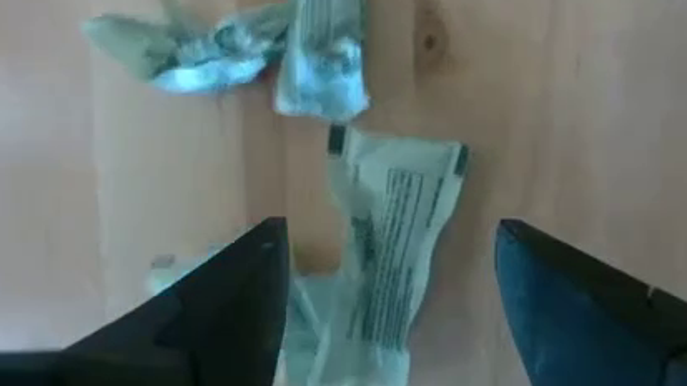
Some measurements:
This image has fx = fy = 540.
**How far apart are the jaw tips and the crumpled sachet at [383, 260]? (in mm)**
15

